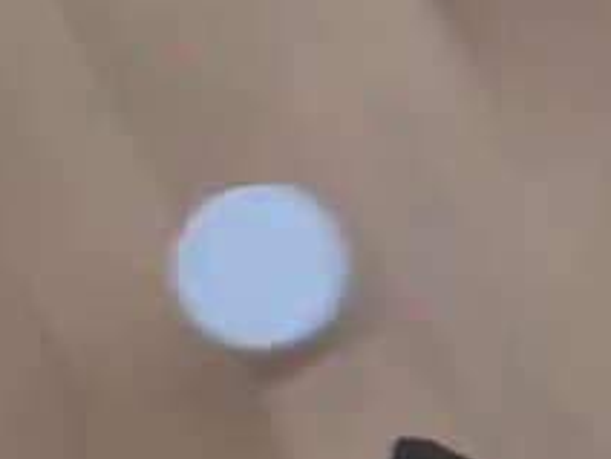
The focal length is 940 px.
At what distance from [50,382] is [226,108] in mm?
100

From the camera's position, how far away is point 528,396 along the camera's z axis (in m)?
0.289

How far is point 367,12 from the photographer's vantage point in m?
0.291

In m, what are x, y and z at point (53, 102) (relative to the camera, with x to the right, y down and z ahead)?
(-0.078, -0.040, 0.283)

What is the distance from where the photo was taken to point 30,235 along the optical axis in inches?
11.06

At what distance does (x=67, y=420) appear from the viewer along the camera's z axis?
279 mm

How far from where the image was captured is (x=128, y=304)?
282 millimetres

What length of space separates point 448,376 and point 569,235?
5.3 centimetres

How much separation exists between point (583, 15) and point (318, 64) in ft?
0.244

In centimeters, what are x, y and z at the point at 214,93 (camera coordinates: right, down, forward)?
(-2.9, -4.1, 28.7)

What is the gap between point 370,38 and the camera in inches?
11.44

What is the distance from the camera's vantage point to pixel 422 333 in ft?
0.945

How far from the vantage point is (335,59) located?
0.290m

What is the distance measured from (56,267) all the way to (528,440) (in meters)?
0.150

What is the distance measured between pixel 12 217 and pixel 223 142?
0.069m

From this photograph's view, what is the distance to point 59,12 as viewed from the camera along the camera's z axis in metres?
0.285

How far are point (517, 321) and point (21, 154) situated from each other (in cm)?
15.6

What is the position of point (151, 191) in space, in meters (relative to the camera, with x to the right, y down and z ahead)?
(-0.048, -0.012, 0.284)
